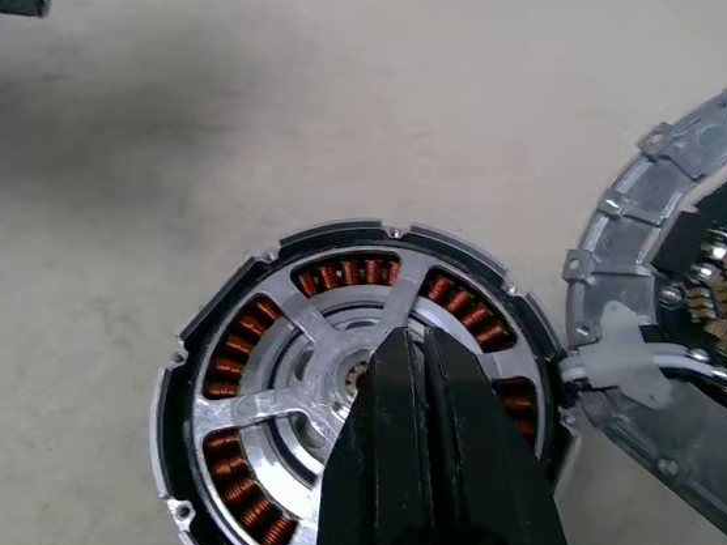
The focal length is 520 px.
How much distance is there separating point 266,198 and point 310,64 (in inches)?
2.94

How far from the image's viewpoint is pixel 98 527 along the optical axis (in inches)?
4.30

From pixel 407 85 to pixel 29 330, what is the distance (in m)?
0.15

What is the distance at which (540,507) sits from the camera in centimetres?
6.2

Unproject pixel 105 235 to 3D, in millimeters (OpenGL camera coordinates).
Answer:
(-75, 11, -150)

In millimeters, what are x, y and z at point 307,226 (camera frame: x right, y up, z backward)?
(-17, 13, -154)

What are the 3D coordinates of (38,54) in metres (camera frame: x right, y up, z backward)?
(-0.127, 0.086, -0.201)

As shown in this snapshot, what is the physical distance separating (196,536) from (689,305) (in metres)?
0.10

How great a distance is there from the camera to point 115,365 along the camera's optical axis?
0.13 metres

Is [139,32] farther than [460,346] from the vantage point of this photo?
Yes

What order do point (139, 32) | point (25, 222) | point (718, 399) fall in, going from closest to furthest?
point (718, 399) → point (25, 222) → point (139, 32)

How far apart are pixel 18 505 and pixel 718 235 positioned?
15.1 cm

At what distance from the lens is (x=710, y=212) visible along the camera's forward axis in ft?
0.32

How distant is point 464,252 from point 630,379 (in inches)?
1.60

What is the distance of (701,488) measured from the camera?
0.278ft

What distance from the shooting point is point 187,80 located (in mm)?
197

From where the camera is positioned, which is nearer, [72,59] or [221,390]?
[221,390]

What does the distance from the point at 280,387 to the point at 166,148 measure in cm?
10.9

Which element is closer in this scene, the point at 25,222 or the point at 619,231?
the point at 619,231

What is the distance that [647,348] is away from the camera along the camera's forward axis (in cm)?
9.3

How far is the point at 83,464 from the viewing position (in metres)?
0.12

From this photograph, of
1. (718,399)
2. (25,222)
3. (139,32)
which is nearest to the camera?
(718,399)

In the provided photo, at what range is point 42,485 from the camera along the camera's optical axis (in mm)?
112
